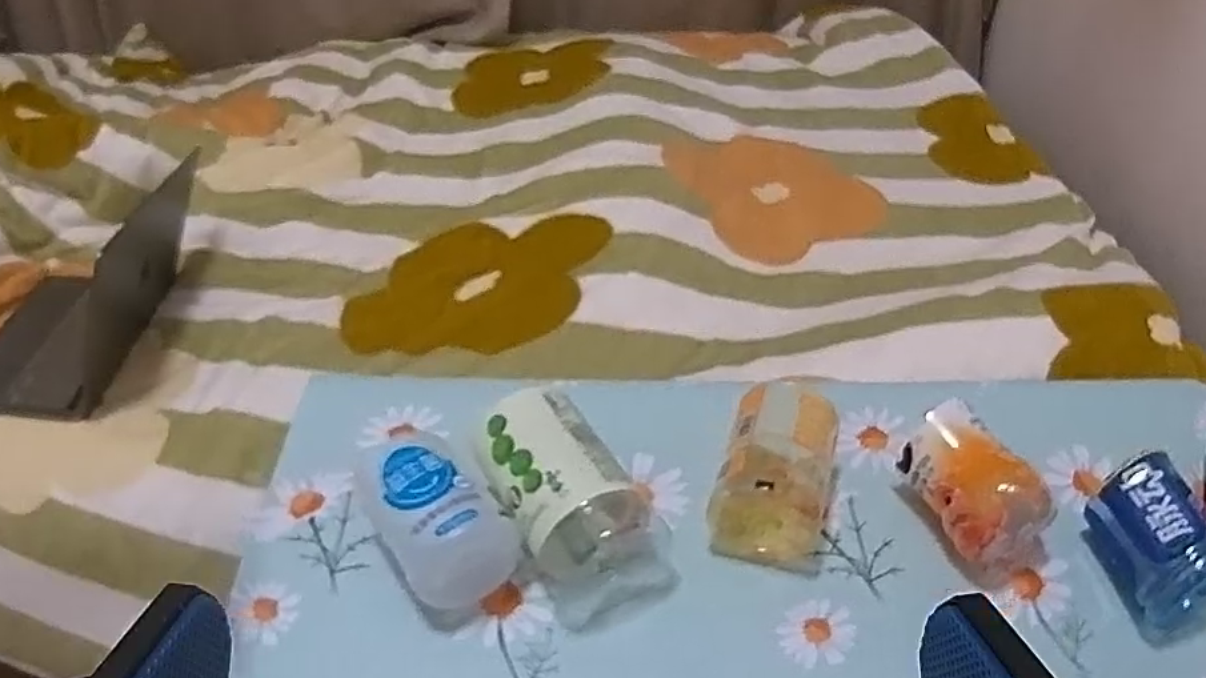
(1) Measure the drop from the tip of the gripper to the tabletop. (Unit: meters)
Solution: 0.245m
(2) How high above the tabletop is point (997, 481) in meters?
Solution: 0.055m
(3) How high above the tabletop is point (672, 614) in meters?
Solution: 0.000m
